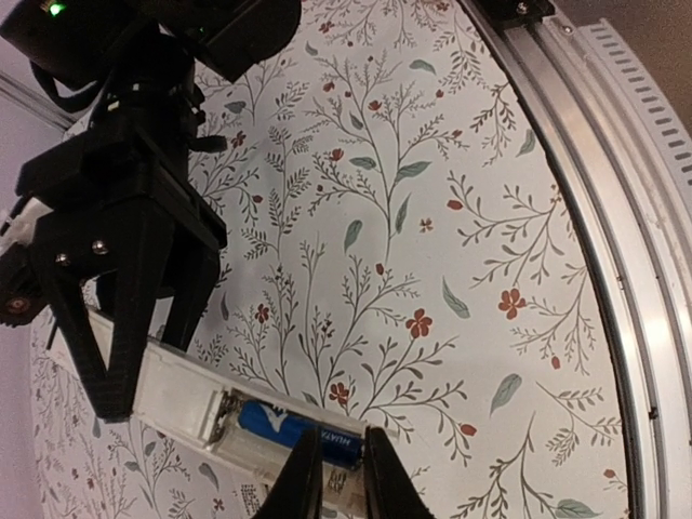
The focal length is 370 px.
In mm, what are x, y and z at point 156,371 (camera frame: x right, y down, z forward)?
(-66, 42, 116)

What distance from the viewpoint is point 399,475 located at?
0.068 metres

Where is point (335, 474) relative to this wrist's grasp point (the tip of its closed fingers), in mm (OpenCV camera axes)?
(-3, 16, 8)

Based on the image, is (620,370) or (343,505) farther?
(620,370)

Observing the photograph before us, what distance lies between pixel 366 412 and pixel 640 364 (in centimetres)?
18.8

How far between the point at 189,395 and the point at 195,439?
15mm

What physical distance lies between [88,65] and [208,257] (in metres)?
0.115

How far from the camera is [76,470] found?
1.059 feet

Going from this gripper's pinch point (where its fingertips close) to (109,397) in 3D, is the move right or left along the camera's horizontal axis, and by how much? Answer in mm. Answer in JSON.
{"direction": "left", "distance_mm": 85}

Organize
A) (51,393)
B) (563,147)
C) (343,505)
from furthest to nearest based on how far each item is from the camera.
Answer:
1. (51,393)
2. (563,147)
3. (343,505)

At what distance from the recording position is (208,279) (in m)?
0.164

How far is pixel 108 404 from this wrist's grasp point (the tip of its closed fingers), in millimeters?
87

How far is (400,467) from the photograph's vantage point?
0.071 metres

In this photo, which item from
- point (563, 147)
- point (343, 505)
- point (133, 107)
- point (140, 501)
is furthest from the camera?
point (140, 501)

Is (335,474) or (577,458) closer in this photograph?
(335,474)

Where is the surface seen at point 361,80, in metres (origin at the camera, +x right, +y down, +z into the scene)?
(0.017, -0.161, 0.316)

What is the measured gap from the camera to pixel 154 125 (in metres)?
0.148

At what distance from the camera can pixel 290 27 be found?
7.01 inches

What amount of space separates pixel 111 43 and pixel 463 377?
27.5cm

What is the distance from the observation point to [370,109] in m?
0.303

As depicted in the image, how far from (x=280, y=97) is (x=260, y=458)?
1.085 feet

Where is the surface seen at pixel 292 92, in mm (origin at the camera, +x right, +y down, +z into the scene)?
(-51, -162, 343)

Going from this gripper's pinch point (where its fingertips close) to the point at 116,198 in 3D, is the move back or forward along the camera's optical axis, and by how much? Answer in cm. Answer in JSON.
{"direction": "forward", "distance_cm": 2.4}

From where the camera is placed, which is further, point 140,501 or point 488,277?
point 140,501

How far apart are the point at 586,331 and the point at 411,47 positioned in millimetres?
284

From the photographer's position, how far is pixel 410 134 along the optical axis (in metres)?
0.282

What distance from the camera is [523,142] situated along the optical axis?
0.246 meters
